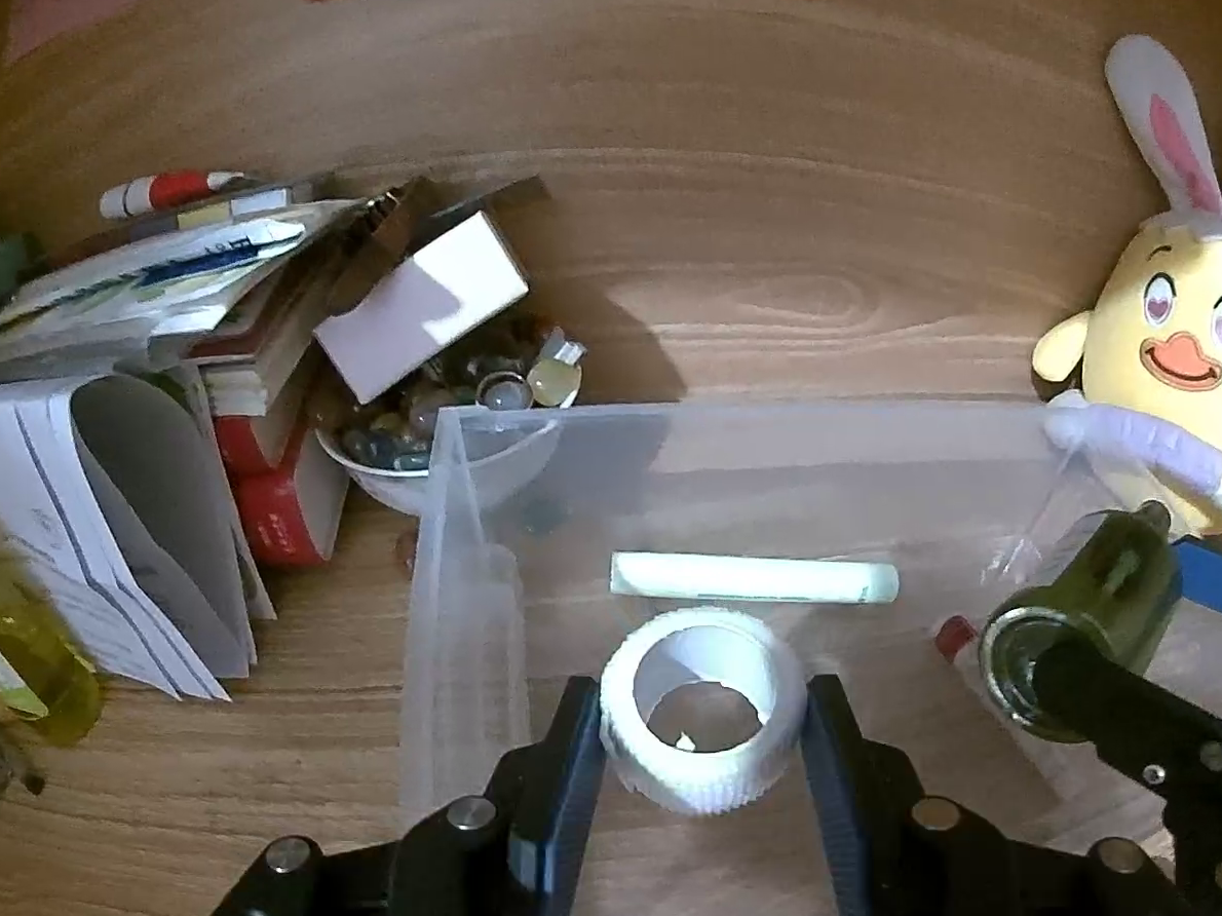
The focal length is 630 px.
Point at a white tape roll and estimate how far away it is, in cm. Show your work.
Position in the image: (682, 648)
Opposite edges: (602, 710), (804, 710)
Apparent span = 804 - 602 = 202 px
Physical span ~ 3.6 cm
Distance = focal length * physical span / apparent span = 630 * 3.6 / 202 = 11.2 cm
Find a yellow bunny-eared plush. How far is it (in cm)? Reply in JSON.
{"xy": [1207, 333], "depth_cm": 22.5}
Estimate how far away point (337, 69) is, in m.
0.167
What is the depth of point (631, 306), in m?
0.284
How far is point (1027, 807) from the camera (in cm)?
18.6
